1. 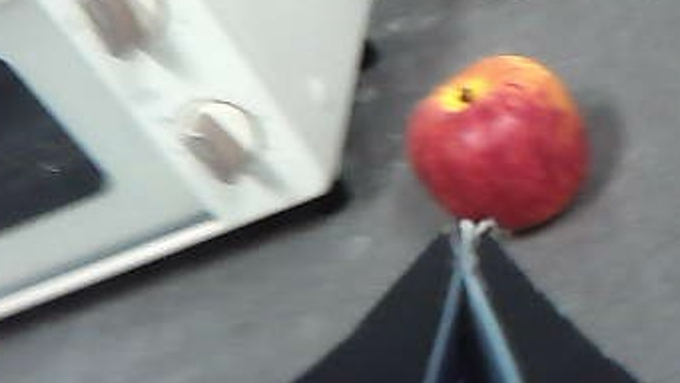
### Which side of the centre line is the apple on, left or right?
Right

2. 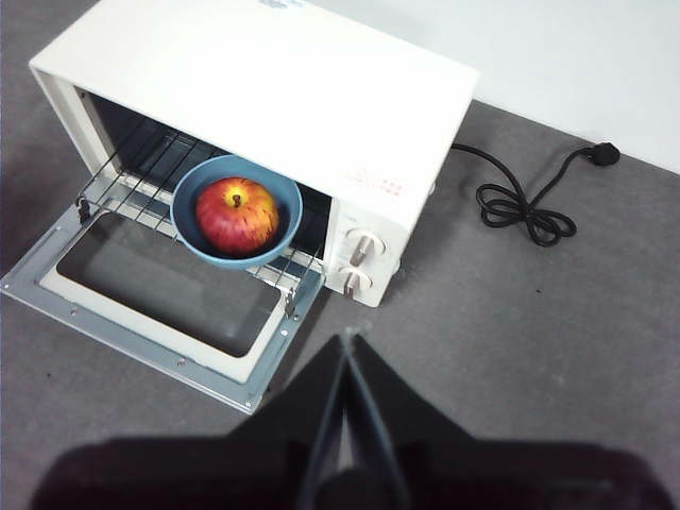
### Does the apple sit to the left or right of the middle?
Left

